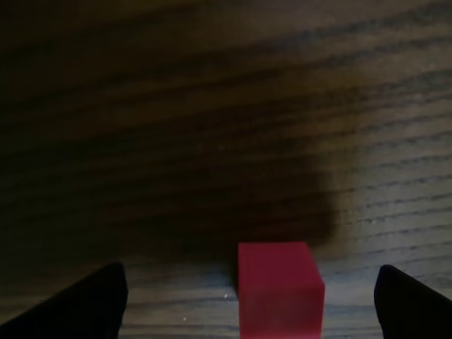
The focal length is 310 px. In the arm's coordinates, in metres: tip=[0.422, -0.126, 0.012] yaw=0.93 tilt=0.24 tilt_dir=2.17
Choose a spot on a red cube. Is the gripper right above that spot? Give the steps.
Red cube: pixel (281, 286)
Where the gripper would land: (248, 282)
Gap right in the image ≈ 0.009 m
Gap up in the image ≈ 0.004 m
Image right, in the arm's axes = (cos(yaw), sin(yaw)) = (cos(0.93), sin(0.93)) = (0.598, 0.802)
Image up, in the arm's axes = (-sin(yaw), cos(yaw)) = (-0.802, 0.598)
Move = gap right × image right + gap up × image up = 0.009 × (0.598, 0.802) + 0.004 × (-0.802, 0.598) = (0.002, 0.010) m
Target = tip + move = (0.422, -0.126) + (0.002, 0.010) = (0.424, -0.116) m
Length of the move = √(0.002² + 0.010²) = 0.010 m
Lined up (within 0.02 m)? 0.010 < 0.02, so yes
